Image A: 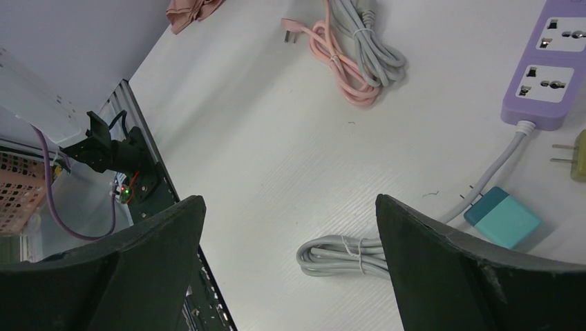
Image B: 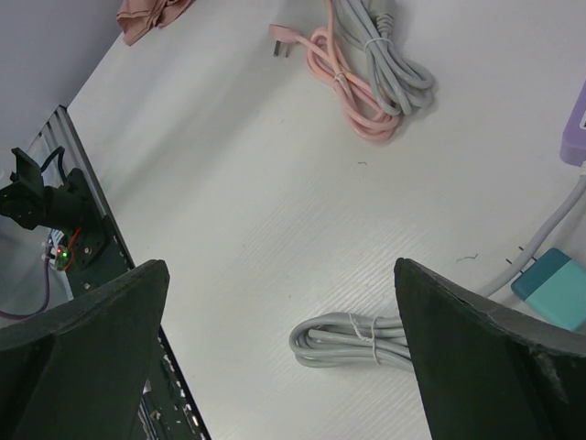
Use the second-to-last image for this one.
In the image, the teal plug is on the right.
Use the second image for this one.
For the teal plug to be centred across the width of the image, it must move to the left.
